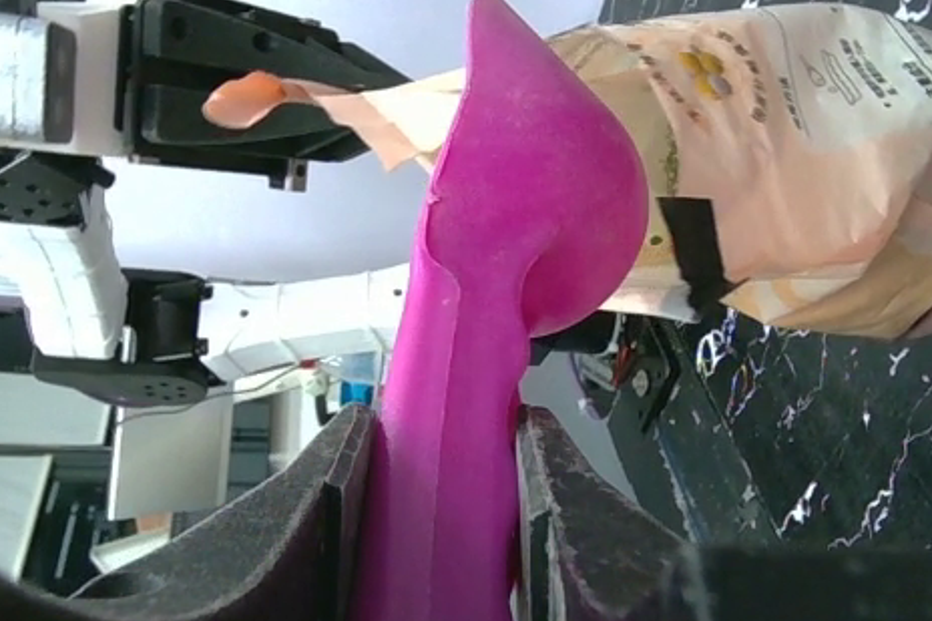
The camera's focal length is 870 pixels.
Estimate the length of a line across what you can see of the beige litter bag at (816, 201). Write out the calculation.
Actual span ≈ 11.7 cm
Endpoints: (801, 329), (841, 6)
Apparent span = √((841 − 801)² + (329 − 6)²) = 325 px
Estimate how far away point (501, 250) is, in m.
0.161
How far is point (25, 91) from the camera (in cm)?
29.5
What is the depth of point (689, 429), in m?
0.592
